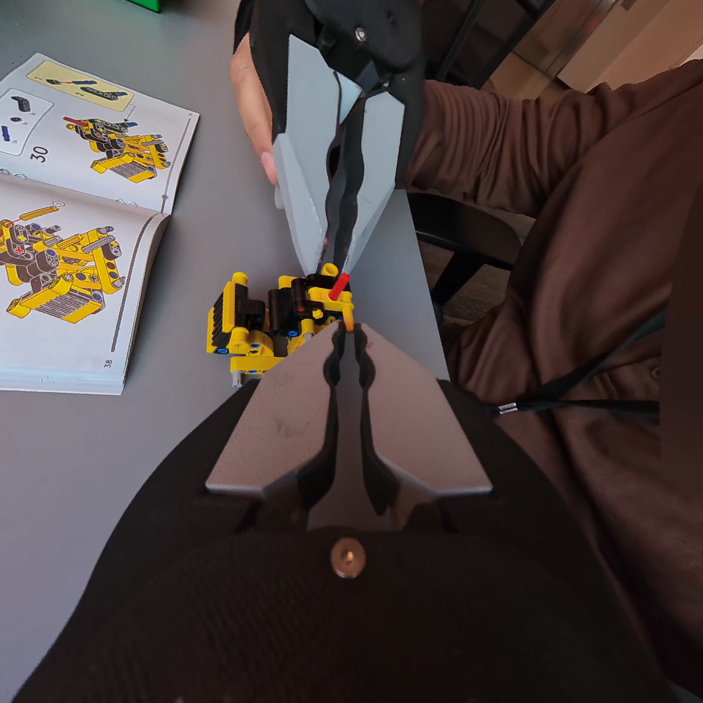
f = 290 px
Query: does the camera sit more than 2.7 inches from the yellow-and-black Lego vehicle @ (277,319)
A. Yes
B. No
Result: A
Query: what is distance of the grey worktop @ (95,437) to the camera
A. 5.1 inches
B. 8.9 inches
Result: A
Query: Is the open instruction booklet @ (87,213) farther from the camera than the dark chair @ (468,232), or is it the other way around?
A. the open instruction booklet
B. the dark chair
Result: B
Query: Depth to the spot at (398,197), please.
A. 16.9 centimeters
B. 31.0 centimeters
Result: B
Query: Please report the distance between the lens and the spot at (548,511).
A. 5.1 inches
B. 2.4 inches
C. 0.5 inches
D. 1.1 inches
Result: B
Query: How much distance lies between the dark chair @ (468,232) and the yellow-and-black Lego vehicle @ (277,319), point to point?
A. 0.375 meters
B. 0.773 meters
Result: A
